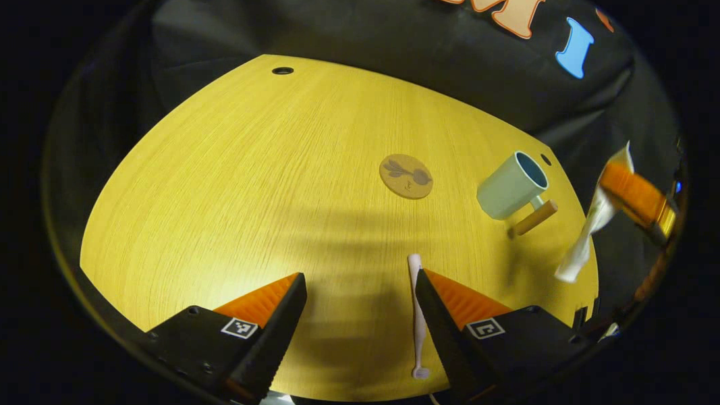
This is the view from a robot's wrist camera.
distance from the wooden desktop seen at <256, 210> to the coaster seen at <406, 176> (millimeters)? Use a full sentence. The 3D distance between the wooden desktop seen at <256, 210> and the coaster seen at <406, 176> comes to 181 mm.
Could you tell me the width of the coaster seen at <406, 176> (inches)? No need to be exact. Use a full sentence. To grasp the coaster seen at <406, 176>, the gripper must open about 3 in.
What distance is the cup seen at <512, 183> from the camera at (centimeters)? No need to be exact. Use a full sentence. The cup seen at <512, 183> appears at a camera distance of 24 cm.
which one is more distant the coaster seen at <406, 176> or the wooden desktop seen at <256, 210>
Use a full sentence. Between the coaster seen at <406, 176> and the wooden desktop seen at <256, 210>, the object deeper in the scene is the coaster.
